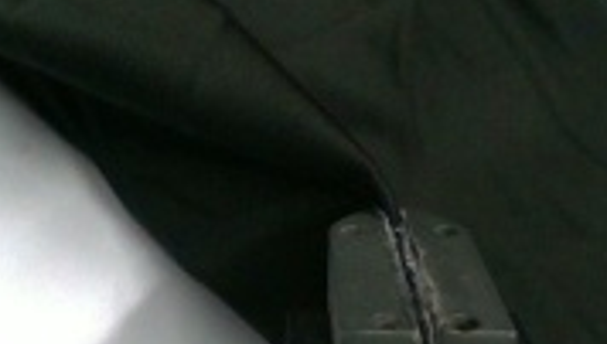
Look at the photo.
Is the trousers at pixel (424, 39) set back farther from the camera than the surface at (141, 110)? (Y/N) Y.
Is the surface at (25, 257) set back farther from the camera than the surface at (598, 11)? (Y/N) N.
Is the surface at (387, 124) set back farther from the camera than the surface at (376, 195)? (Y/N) Y.
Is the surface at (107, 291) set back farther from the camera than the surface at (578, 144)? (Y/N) N.
